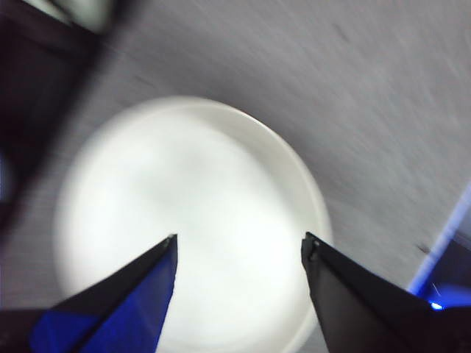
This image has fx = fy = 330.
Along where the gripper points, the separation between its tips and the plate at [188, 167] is 14 centimetres.
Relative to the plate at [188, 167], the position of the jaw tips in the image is lower.
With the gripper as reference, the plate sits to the left.
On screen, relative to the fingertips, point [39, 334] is lower.
